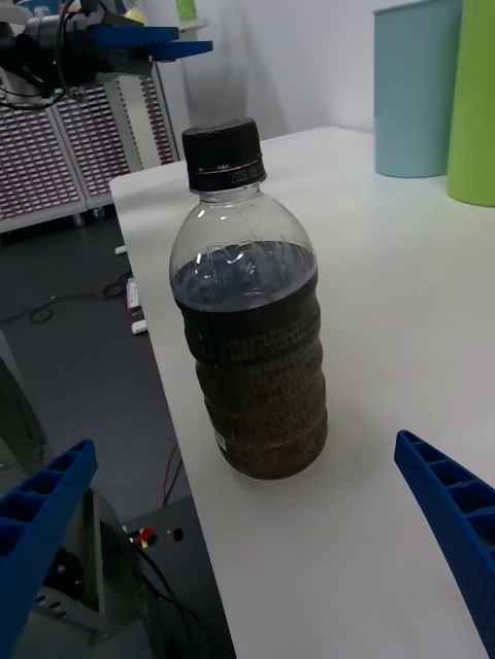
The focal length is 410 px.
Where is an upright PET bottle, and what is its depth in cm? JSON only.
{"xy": [251, 310], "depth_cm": 16.4}
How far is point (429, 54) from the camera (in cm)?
53.2
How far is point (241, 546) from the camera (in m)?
0.20
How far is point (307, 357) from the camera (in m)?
0.19
